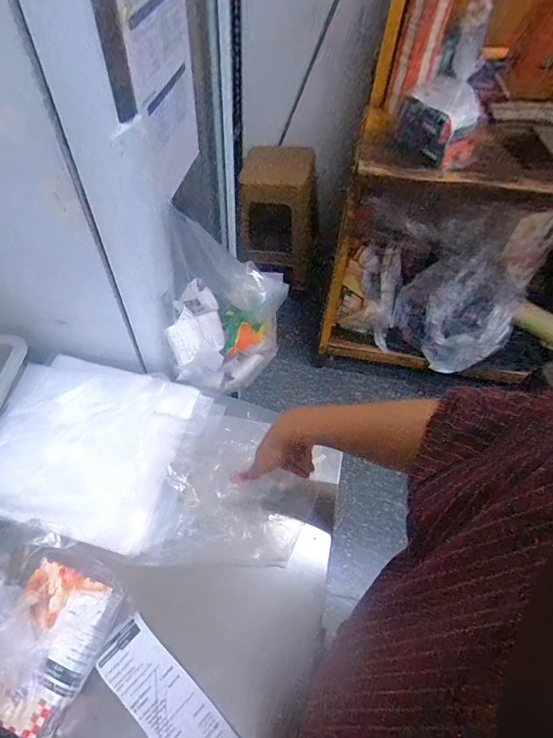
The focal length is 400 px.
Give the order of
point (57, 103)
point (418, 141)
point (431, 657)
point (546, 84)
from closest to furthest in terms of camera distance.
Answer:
point (431, 657)
point (57, 103)
point (418, 141)
point (546, 84)

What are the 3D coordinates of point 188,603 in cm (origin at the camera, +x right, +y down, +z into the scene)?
(-11.9, 32.1, 48.8)

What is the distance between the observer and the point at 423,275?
1692mm

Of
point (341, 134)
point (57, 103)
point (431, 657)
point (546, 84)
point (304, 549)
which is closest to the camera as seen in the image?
point (431, 657)

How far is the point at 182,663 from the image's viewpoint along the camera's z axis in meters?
0.44

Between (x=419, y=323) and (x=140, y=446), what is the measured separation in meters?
1.36

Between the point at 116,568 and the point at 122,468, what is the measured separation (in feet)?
0.48

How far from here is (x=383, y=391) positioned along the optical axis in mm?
1781

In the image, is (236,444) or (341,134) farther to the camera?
(341,134)

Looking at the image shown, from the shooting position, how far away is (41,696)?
0.37 m

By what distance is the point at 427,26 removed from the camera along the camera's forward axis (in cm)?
126.0

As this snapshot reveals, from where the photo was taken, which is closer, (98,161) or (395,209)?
(98,161)

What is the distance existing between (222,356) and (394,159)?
0.95 metres

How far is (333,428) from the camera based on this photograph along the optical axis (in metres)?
0.51

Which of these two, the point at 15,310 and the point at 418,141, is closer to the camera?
the point at 15,310

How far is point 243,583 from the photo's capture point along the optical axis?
20.34 inches

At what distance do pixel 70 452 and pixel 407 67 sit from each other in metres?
1.43

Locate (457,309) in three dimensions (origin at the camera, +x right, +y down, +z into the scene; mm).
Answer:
(615, -175, 1557)

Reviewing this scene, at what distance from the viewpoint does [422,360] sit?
1699mm

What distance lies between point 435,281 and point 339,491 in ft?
4.17

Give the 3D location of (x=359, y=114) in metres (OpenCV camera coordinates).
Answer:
(0.246, -0.778, 1.511)

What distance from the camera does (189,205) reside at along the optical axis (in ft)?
3.40

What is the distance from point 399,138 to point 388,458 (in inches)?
41.32
